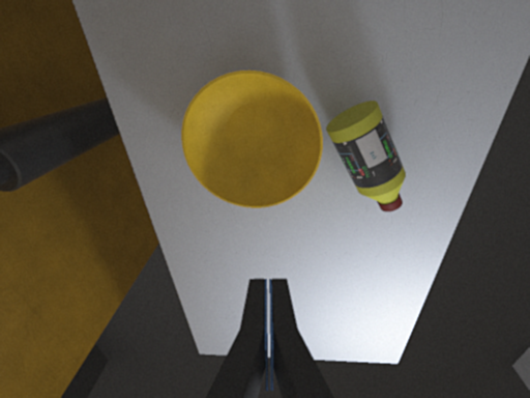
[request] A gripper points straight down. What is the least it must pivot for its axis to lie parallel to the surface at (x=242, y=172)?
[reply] ~50°
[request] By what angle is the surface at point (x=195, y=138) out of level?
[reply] ~61°
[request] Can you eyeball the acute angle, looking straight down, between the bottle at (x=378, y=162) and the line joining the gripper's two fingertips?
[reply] ~58°
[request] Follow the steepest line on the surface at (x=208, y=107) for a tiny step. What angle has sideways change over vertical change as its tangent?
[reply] ~39°
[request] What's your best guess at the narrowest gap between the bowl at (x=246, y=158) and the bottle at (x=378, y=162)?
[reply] ~1.2cm
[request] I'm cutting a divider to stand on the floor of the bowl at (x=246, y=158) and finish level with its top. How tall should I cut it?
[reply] ~5.4cm
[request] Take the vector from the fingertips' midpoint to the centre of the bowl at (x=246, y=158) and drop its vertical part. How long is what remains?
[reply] ~3.3cm
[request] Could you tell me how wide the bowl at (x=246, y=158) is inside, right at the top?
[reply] ~16.0cm
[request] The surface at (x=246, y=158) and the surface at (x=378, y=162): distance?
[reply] ~17.1cm
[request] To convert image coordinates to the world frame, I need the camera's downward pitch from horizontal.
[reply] ~58°
